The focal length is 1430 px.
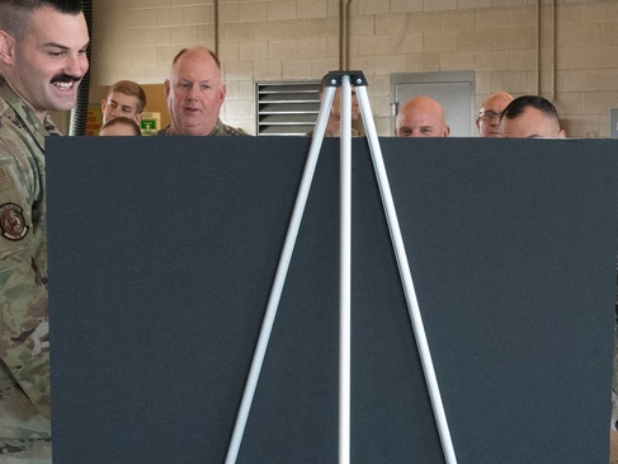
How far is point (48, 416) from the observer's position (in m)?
2.89

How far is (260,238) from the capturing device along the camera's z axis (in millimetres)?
2547

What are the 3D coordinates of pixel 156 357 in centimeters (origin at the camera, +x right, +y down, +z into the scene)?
(-27, 23, 257)

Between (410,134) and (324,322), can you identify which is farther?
(410,134)

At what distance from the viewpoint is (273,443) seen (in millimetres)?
2611

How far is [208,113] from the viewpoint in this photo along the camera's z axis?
15.6ft

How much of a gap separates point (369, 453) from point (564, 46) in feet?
37.5

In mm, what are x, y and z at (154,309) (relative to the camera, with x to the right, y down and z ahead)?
(-277, 139, 2557)

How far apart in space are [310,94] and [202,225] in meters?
13.0

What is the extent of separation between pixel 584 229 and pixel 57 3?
1.16 meters

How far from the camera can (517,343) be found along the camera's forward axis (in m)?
2.62

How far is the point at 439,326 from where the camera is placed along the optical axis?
259 centimetres

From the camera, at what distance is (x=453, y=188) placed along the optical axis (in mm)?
2573

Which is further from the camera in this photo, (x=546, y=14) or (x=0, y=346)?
(x=546, y=14)

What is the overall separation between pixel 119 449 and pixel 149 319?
248 mm

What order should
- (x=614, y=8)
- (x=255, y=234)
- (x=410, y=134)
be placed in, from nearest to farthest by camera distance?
(x=255, y=234) < (x=410, y=134) < (x=614, y=8)

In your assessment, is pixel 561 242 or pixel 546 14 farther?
pixel 546 14

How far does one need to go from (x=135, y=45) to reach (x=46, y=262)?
14.5 metres

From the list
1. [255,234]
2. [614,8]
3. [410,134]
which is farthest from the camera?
[614,8]

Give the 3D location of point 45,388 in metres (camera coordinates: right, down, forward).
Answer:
(-0.52, 0.31, 2.79)

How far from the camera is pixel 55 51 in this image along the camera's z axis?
2928 mm

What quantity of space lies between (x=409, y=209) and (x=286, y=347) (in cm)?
34

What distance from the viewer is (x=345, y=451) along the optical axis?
2551mm
